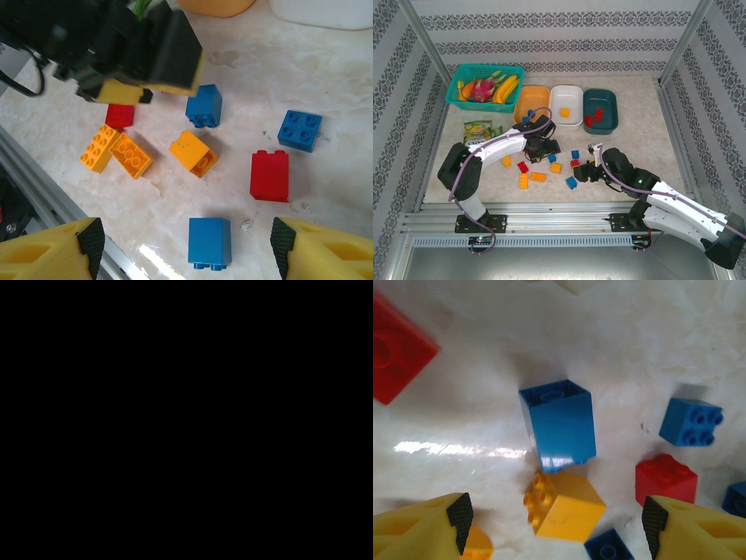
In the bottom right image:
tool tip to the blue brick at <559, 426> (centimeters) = 4
